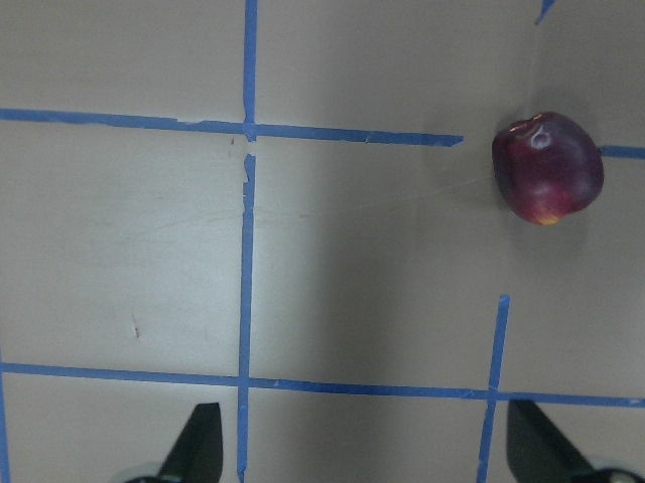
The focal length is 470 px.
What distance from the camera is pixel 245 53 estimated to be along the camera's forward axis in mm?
396

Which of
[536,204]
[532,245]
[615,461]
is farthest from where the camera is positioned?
[615,461]

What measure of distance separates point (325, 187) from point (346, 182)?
1.9cm

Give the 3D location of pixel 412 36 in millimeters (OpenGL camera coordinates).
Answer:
(73, 174, -392)

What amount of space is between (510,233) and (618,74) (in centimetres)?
16.0

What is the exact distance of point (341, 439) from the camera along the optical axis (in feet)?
1.516

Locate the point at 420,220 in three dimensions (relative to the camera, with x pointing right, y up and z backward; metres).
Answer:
(0.086, 0.020, -0.421)

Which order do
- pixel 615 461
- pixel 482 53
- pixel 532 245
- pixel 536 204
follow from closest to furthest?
pixel 536 204 → pixel 482 53 → pixel 532 245 → pixel 615 461

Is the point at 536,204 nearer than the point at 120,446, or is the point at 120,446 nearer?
the point at 536,204

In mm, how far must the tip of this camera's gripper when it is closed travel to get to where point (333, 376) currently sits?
299

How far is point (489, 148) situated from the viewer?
410mm

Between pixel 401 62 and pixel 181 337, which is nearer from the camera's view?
pixel 401 62

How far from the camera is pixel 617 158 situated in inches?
16.17

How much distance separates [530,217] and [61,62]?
16.22 inches

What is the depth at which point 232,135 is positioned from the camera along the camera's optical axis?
409mm

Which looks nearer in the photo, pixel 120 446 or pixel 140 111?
pixel 140 111

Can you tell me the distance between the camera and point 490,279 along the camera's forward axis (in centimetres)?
43.1

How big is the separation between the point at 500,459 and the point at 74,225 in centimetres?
46.7

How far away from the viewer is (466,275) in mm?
430

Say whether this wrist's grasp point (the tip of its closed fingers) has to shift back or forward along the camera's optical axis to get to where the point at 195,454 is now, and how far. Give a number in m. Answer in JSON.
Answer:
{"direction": "back", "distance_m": 0.042}

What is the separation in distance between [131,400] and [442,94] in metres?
0.409

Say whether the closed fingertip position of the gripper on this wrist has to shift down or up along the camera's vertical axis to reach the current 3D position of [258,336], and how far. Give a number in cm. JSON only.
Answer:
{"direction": "down", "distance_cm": 3.1}

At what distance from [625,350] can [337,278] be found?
28.3 cm

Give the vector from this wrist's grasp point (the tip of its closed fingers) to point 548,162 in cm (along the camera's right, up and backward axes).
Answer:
(15.5, 11.8, -19.1)

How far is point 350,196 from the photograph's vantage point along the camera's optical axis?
0.418m

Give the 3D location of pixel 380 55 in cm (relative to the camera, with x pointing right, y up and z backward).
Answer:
(4.7, 15.9, -39.5)

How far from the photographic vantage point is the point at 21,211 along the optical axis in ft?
1.387
